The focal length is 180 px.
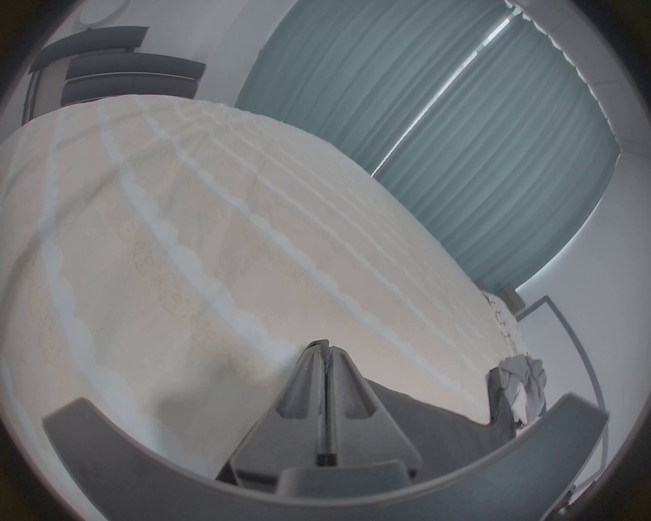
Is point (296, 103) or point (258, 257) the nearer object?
point (258, 257)

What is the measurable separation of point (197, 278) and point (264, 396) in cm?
7.8

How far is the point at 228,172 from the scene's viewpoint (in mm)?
176

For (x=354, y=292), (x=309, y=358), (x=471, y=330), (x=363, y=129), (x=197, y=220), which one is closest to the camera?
(x=309, y=358)

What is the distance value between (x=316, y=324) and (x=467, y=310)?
537 millimetres

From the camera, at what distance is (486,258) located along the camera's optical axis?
1208 mm

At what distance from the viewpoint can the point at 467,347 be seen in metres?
0.267

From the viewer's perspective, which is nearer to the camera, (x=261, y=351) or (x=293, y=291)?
(x=261, y=351)

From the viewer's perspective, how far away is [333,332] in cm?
12.8

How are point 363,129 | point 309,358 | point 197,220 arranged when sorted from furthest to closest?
point 363,129 → point 197,220 → point 309,358

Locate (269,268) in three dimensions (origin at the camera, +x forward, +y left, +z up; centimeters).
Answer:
(13.2, 4.3, -0.6)

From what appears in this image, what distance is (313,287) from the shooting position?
0.146 meters

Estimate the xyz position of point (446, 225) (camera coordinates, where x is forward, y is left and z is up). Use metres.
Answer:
(1.236, -0.986, 0.287)

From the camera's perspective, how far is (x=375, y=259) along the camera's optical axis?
24.8 centimetres

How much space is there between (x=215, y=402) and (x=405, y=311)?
0.212m

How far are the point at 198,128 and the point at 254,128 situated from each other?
0.615 ft

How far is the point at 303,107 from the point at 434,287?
5.592 ft

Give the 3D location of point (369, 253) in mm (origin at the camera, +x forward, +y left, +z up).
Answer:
(247, -64, 11)

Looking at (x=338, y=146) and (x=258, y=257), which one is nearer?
(x=258, y=257)

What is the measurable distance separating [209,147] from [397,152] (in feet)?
4.502

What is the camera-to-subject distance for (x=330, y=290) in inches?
6.10

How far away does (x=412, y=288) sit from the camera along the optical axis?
0.264 meters

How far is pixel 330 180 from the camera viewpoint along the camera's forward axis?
1.228ft
